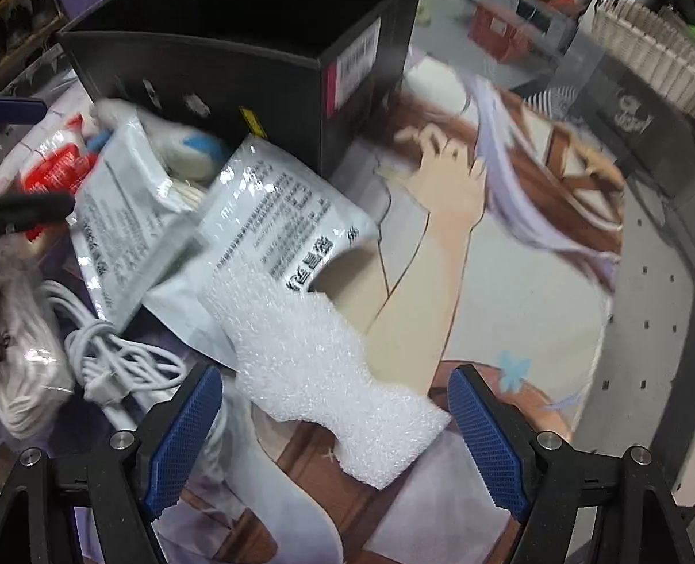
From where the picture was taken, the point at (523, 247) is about sixteen centimetres away.
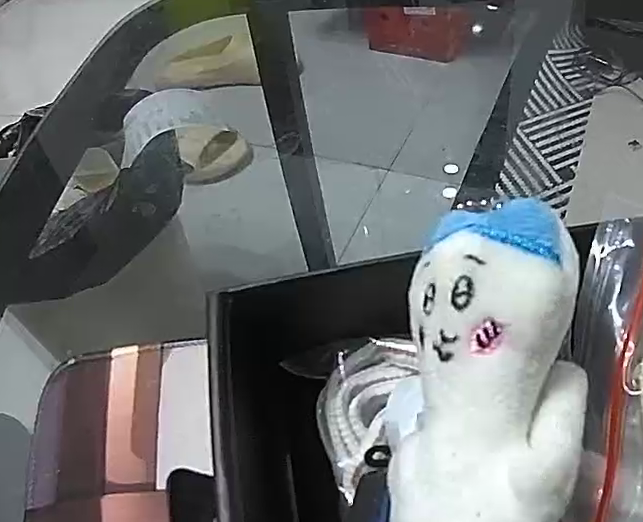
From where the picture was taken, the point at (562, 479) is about nine centimetres away.
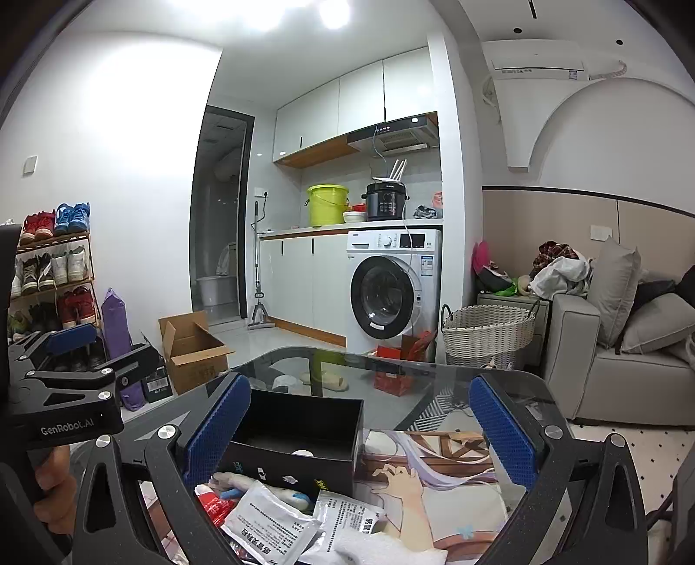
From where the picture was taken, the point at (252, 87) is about one hundred seventy-eight centimetres away.
